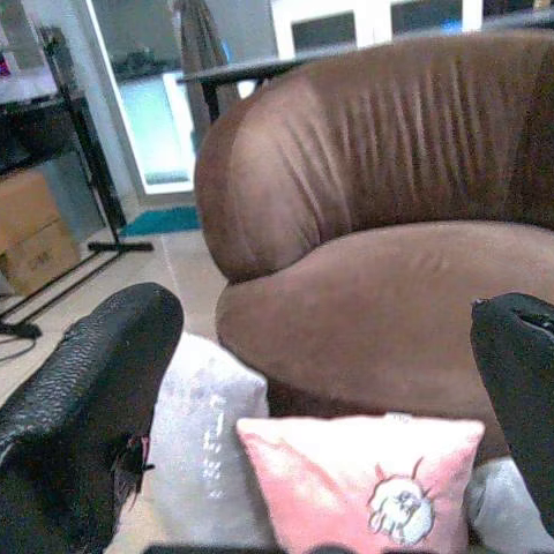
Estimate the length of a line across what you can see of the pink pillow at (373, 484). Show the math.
Real size ≈ 24.8 cm
Edge pixels: (259, 484), (466, 484)
Apparent size = 466 - 259 = 207 px
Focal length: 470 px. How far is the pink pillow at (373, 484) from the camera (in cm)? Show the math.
Distance = focal length * real size / apparent size = 470 * 24.8 / 207 = 56.3 cm
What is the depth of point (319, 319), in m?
0.72
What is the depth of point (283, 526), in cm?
59.0
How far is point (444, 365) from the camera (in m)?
0.61
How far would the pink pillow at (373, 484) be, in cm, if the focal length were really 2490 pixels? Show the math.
Distance = focal length * real size / apparent size = 2490 * 24.8 / 207 = 298.3 cm
